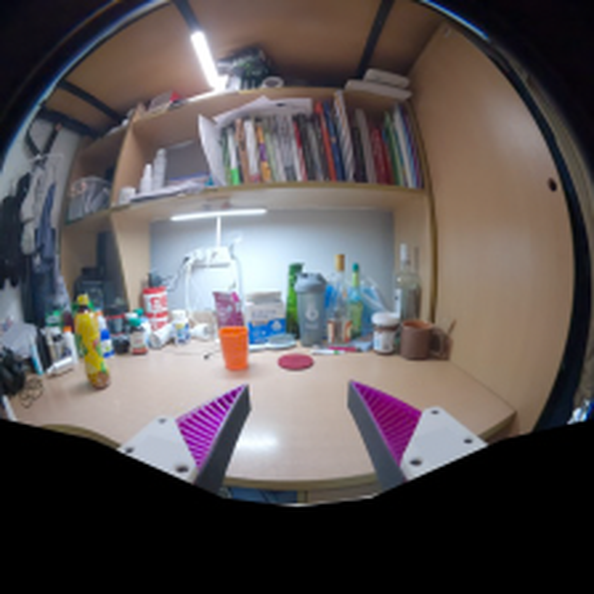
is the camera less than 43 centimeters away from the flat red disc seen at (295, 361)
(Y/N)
N

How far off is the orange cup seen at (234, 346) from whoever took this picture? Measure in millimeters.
The depth is 527 millimeters.

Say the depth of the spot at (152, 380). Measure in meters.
Close to 0.432 meters.

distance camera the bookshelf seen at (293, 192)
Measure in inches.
22.8 inches from the camera.

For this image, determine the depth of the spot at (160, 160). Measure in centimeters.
Maybe 62.6 centimeters.

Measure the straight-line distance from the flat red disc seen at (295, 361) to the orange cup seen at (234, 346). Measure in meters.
My estimate is 0.161 meters.

